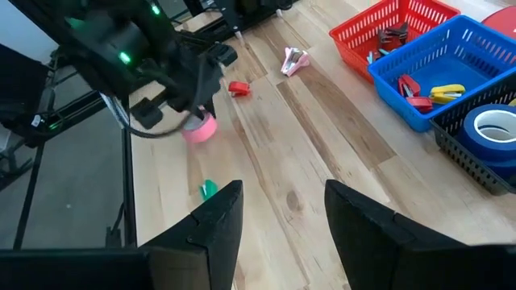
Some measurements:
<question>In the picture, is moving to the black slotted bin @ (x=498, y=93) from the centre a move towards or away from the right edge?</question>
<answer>towards</answer>
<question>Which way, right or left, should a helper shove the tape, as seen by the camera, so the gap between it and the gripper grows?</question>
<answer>left</answer>
